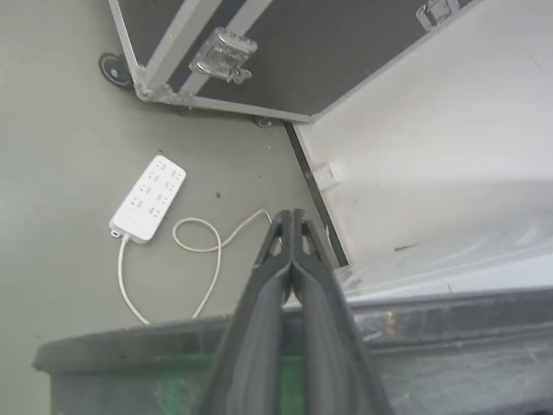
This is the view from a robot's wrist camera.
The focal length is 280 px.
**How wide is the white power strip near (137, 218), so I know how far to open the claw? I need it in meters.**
About 0.099 m across.

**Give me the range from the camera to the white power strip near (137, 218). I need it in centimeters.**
The white power strip near (137, 218) sits about 68.3 cm away.

